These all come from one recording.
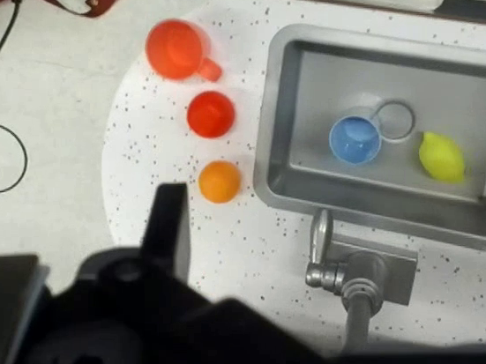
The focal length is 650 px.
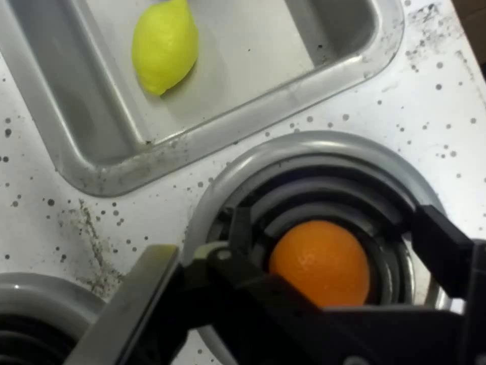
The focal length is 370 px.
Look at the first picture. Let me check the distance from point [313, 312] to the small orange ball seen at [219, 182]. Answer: ~0.176 m
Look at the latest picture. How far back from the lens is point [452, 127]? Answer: ~0.189 m
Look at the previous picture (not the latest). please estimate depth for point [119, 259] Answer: ~0.118 m
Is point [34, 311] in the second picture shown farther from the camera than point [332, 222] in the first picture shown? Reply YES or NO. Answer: NO
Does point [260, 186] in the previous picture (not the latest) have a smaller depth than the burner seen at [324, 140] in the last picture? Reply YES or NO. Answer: NO
